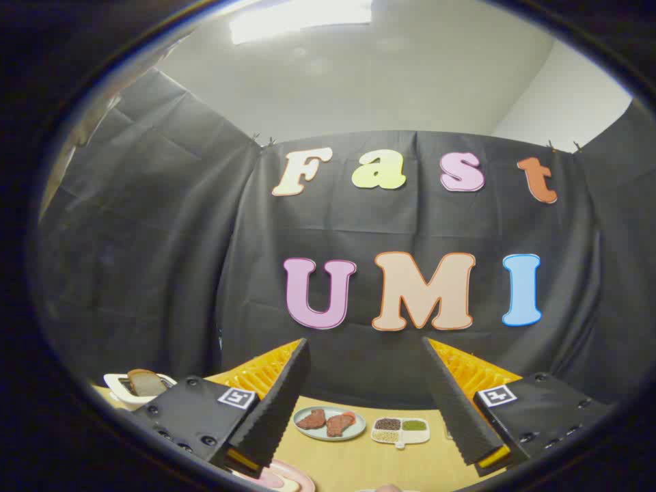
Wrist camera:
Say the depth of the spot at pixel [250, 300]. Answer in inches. Its depth is about 36.3 in.
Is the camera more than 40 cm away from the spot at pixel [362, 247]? yep
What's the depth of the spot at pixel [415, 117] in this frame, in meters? It's about 2.086 m away.
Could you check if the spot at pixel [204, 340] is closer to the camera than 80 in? yep
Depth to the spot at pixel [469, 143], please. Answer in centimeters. Roughly 86.9 cm.
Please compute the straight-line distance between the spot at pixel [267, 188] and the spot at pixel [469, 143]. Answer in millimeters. 1090 mm
